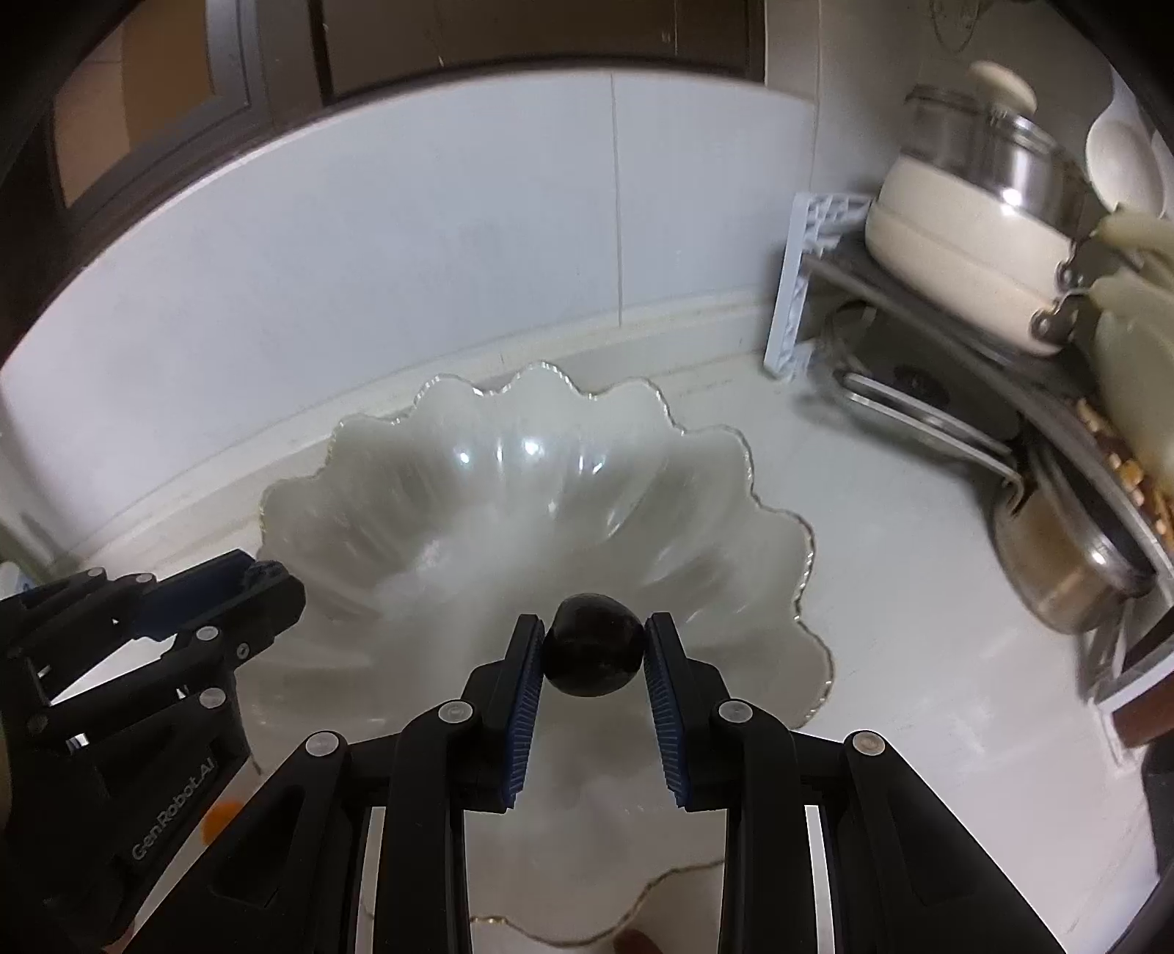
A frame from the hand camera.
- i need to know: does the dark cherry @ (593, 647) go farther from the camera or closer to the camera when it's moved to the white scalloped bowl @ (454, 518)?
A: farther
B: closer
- A: farther
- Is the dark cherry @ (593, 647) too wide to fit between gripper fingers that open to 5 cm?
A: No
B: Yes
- A: No
